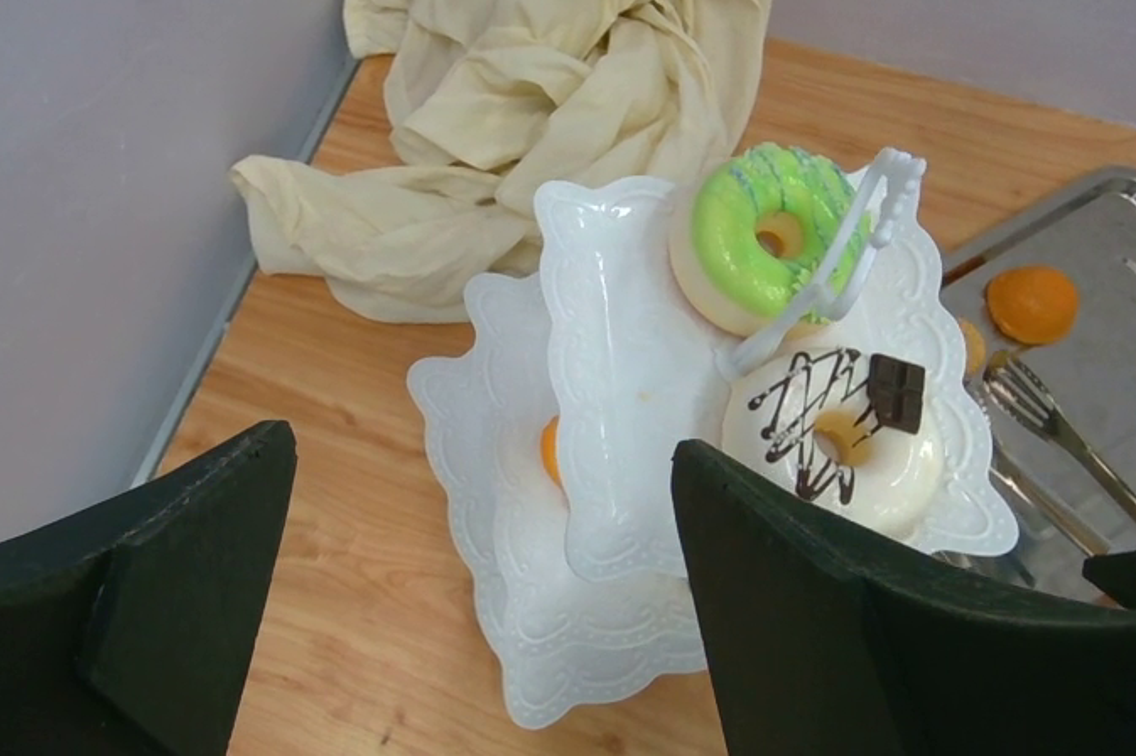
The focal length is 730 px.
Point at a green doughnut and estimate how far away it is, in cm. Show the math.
Position in the image: (778, 181)
Opposite edges: (719, 287), (808, 154)
Size in pixels = sqrt((808 - 719)**2 + (287 - 154)**2) = 160 px
True size ~ 5.4 cm
Distance from the camera = focal length * true size / size in pixels = 730 * 5.4 / 160 = 24.6 cm
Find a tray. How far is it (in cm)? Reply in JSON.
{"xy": [1106, 228], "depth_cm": 56.9}
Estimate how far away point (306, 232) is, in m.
0.54
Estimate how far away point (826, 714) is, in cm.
8.2
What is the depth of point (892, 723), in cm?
6.8
